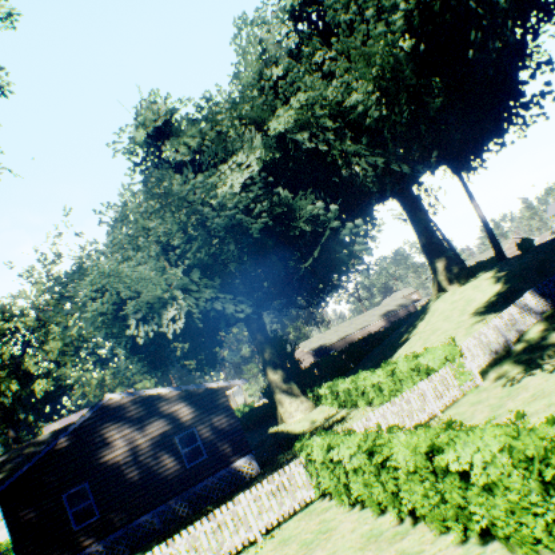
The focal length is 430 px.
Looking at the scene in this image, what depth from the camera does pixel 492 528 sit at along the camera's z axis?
629cm

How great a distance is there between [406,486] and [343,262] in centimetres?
2046

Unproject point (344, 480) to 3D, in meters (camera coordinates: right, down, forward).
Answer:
(1.76, 5.18, 10.82)

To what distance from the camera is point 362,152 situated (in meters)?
30.3

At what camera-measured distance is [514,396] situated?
1318 cm

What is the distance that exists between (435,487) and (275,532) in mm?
6967

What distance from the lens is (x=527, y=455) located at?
526cm

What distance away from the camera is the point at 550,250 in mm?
29866

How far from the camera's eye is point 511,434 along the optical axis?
5.98 m

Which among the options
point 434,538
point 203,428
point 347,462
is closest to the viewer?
point 434,538

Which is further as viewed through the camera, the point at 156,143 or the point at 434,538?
the point at 156,143

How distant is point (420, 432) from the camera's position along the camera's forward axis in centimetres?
841

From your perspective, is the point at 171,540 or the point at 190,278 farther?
the point at 190,278

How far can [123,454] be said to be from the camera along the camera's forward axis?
20.6m

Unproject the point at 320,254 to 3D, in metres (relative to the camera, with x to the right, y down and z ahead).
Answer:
(2.87, -1.51, 27.10)

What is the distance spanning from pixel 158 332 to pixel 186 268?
15.4ft

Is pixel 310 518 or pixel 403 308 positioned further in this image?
pixel 403 308

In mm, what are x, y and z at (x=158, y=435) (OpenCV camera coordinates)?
(-5646, 7605, 21277)

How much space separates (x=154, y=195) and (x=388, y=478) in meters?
18.6

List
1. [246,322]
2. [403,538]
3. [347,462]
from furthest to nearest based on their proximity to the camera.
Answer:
[246,322] → [347,462] → [403,538]

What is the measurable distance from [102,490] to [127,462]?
1.43 metres

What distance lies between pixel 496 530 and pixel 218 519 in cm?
828

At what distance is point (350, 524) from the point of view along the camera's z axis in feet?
34.0
